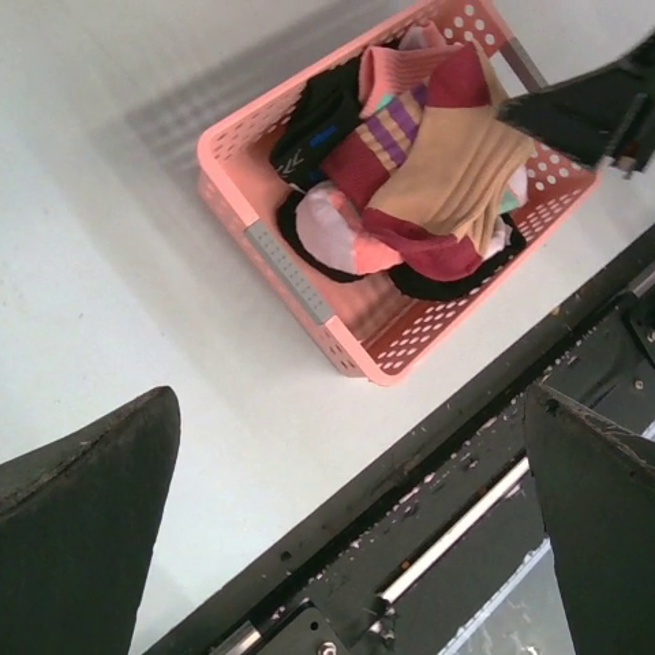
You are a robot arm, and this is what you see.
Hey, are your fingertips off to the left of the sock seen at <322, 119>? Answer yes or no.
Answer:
No
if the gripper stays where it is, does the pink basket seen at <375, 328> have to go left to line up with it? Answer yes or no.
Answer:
Yes
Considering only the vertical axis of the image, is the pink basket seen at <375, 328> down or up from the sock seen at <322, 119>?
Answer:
Down
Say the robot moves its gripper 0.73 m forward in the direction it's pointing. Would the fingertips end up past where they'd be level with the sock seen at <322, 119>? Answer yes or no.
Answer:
Yes
